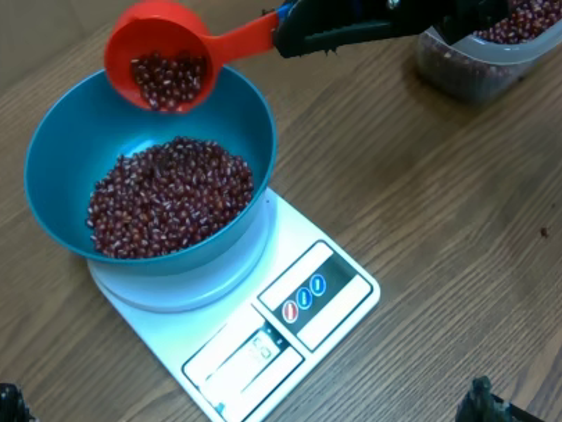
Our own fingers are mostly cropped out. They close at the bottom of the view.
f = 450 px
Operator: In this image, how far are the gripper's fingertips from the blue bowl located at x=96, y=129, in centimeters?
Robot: 30.6 centimeters
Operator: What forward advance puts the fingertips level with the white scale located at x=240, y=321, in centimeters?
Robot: 19.5 centimeters
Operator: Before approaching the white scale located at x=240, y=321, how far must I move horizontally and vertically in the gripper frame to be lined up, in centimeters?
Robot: left: 0.5 centimeters and down: 11.3 centimeters
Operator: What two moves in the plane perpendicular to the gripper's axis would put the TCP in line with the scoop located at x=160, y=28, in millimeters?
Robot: left: 48 millimeters and up: 73 millimeters
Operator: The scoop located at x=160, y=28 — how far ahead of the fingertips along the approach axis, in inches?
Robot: 8.0 inches
